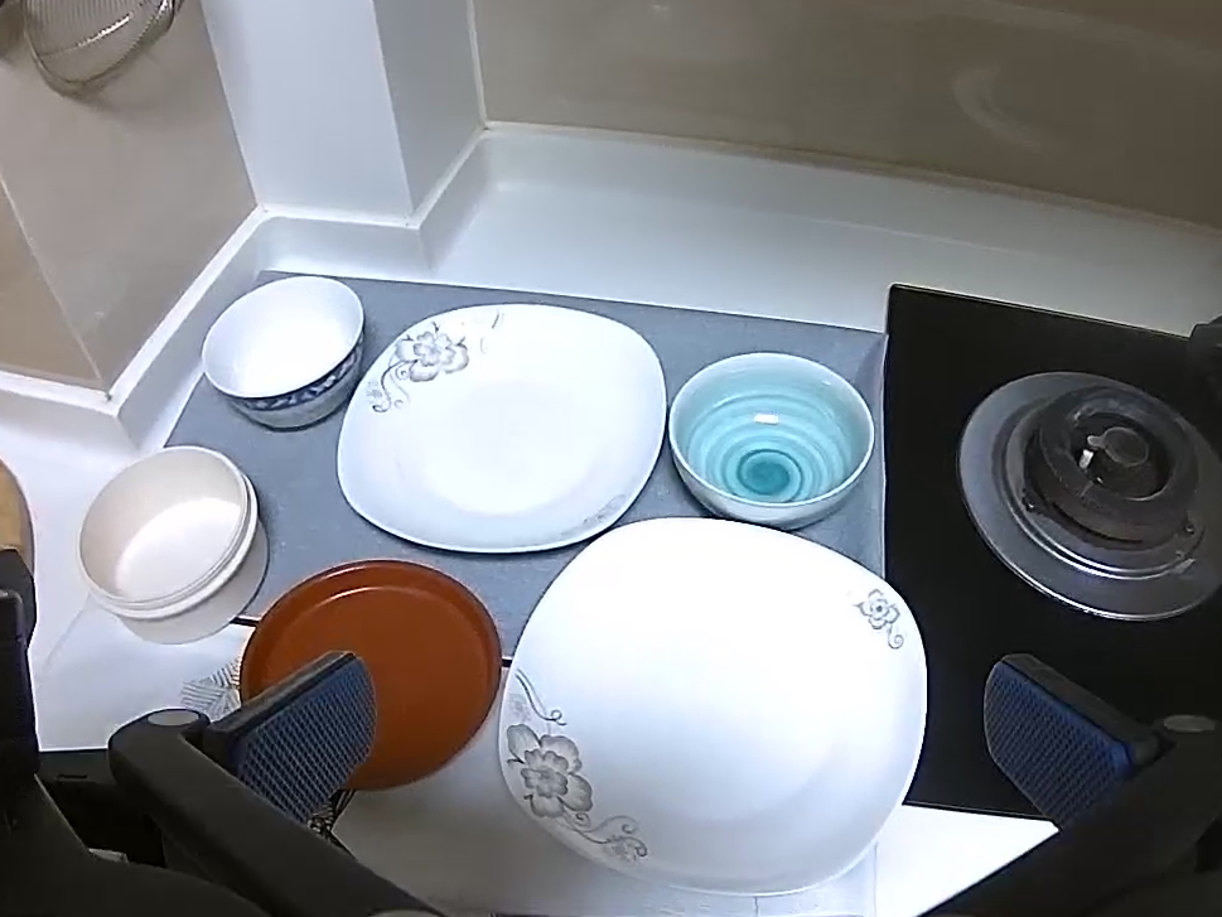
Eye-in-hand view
Q: Is the plate at pixel (503, 428) more than 20 inches wide, edge to edge? Write 1 for yes and 0 for no.
A: 0
Q: From where this photo was taken, how far away is the white bowl at pixel (279, 353)?
A: 23.5 inches
Q: I want to know how far the plate at pixel (503, 428) is from the white bowl at pixel (279, 353).
A: 6.5 inches
Q: In this picture, how far from the camera is the plate at pixel (503, 428)?
A: 24.0 inches
